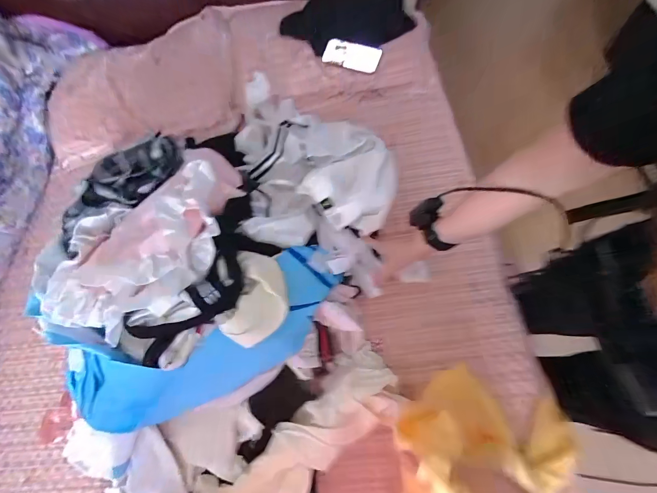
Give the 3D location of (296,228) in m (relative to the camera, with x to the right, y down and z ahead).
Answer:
(-0.068, -0.038, 0.617)

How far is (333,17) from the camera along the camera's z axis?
105.1 cm

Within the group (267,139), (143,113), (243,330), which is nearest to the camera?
(243,330)

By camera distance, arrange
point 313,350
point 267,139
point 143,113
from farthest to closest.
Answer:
point 143,113 → point 267,139 → point 313,350

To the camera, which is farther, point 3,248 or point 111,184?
point 3,248

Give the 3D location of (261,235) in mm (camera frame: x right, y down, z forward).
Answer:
(-134, -23, 587)

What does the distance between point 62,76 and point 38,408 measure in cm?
99.4

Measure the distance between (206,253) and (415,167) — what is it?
57.7cm

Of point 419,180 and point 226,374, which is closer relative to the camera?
point 226,374

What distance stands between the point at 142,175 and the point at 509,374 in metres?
0.795

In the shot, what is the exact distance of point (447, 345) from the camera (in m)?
0.614

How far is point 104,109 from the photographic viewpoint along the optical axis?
0.928m

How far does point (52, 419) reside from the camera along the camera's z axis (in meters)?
0.648

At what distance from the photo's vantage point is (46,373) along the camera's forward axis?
710 millimetres

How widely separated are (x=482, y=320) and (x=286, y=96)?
2.706 ft

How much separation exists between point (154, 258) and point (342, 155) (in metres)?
0.422

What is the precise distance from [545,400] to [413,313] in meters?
0.284

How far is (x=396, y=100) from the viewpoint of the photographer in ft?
2.876

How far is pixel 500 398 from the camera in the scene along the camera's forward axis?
0.560 m

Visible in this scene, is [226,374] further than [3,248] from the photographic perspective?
No

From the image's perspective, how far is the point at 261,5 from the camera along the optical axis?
36.74 inches

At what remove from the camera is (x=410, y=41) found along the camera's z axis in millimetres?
874

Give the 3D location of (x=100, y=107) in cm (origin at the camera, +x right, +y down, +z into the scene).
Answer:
(-72.7, -44.1, 93.1)
